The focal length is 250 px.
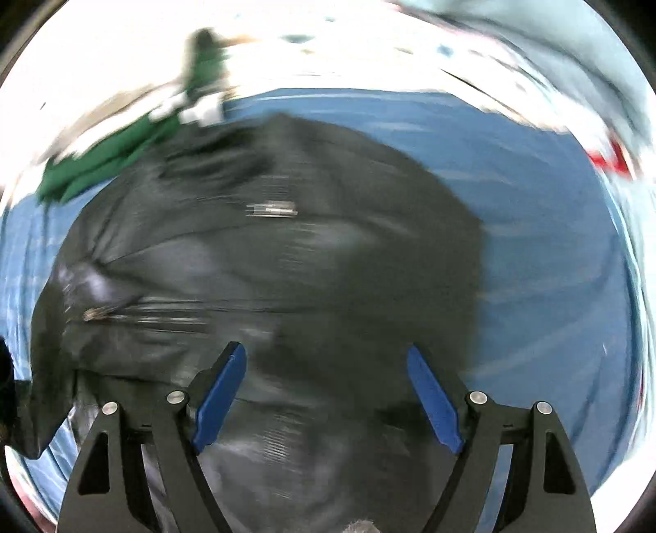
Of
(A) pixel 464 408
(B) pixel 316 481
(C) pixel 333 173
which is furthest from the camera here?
(C) pixel 333 173

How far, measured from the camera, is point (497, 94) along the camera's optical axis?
0.628 feet

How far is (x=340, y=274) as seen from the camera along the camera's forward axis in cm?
12.8

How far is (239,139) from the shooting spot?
0.501 feet

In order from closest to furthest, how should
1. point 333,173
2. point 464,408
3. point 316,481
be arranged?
1. point 464,408
2. point 316,481
3. point 333,173

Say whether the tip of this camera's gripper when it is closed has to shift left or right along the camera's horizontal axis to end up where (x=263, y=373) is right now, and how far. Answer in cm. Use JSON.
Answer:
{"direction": "left", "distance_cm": 3.2}

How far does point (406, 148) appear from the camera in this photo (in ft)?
0.51

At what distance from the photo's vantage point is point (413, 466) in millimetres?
107

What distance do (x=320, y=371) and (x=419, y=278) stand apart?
71 mm

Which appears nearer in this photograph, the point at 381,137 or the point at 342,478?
the point at 342,478

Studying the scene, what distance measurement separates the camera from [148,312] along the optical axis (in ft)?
0.40

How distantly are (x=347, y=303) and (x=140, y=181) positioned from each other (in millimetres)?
177

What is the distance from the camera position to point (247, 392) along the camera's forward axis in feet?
0.38

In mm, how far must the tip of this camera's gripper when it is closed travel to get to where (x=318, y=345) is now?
10

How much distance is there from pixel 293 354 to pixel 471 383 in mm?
106

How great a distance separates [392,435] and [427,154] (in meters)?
0.18

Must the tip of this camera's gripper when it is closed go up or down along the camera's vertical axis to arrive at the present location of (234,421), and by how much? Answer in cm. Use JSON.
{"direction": "down", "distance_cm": 3.8}

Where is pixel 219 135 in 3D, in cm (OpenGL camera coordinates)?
(-7.9, 10.7, -15.4)

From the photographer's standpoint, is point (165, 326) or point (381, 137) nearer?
point (165, 326)

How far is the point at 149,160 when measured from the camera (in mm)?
150

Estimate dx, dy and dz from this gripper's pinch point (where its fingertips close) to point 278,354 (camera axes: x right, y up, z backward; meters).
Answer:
(-0.025, -0.001, 0.010)

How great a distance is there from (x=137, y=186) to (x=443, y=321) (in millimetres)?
229

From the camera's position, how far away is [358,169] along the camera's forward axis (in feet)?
0.48

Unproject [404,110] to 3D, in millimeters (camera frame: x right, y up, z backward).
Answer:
(65, 139, -167)

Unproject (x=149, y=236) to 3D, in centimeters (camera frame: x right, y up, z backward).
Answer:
(-11.4, 2.7, -13.3)

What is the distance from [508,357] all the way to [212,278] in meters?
0.19

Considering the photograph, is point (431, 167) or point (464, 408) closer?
point (464, 408)
